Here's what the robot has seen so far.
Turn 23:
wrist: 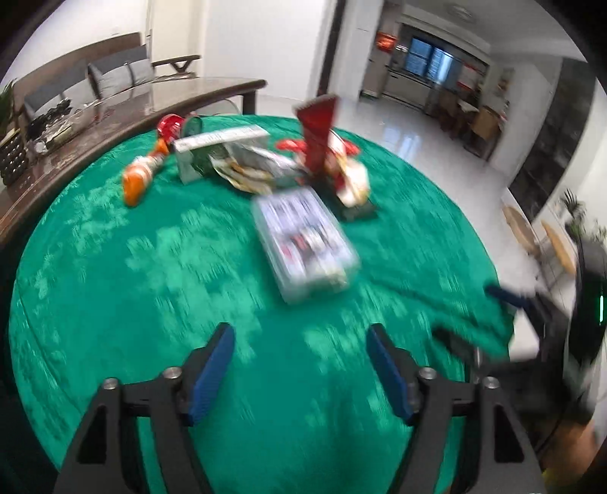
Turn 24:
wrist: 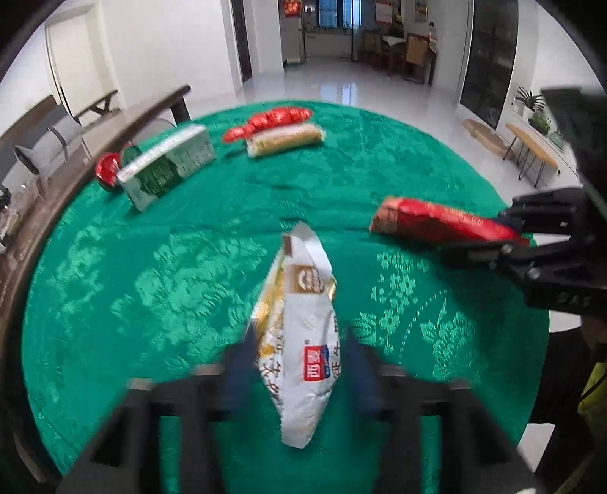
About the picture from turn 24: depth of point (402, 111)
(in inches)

59.8 inches.

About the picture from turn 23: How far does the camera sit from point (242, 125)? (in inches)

15.3 inches.

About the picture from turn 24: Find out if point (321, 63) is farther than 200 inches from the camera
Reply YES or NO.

NO.

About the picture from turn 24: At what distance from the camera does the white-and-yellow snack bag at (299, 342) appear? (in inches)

3.4 inches.

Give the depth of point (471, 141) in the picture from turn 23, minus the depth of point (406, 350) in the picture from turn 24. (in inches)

97.4 inches.

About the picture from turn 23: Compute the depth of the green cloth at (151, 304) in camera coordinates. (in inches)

5.9 inches.

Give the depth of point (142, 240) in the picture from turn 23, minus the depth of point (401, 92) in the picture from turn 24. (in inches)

-68.4 inches.

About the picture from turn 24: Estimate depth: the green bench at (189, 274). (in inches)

6.4 inches.

